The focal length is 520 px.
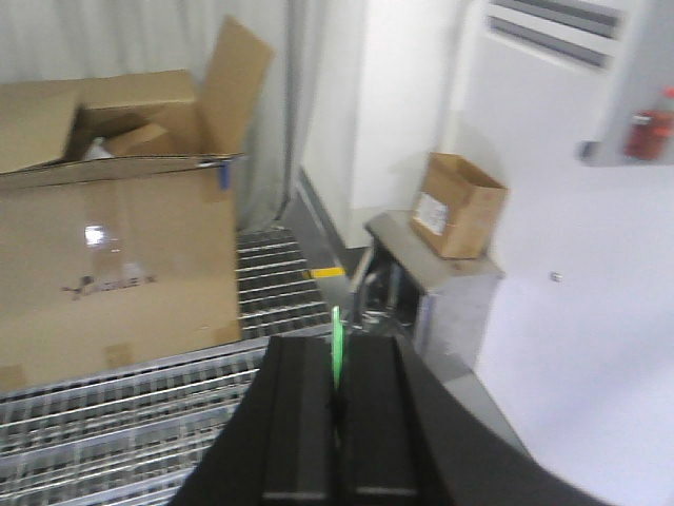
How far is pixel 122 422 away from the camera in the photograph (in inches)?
42.44

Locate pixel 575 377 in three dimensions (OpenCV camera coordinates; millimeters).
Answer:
(489, 289, 1072)

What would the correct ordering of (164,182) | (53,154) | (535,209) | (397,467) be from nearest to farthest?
(397,467) < (53,154) < (164,182) < (535,209)

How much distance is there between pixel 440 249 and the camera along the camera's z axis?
128.4cm

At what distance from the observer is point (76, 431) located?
3.461ft

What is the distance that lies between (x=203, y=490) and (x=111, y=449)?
1143 mm

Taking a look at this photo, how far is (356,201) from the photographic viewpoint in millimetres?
1680

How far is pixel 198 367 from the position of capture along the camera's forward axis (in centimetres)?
117.9

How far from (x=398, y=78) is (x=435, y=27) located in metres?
0.163

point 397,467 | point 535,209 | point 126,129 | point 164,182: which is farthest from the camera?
point 126,129

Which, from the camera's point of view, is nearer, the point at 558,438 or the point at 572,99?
the point at 572,99

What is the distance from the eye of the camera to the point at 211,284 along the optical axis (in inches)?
44.24

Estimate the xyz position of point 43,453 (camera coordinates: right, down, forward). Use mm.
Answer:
(-573, 424, 1021)

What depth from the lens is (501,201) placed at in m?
1.236

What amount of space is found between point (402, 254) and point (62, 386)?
82.4 centimetres

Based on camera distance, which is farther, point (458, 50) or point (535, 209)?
point (458, 50)

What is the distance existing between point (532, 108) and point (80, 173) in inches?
35.32

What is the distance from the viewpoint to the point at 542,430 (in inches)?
47.64

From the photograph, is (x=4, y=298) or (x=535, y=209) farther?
(x=535, y=209)

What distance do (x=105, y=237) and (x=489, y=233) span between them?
0.879m

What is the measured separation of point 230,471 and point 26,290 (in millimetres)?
1076

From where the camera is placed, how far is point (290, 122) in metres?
1.569

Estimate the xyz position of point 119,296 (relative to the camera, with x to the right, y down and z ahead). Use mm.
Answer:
(-439, 121, 1053)
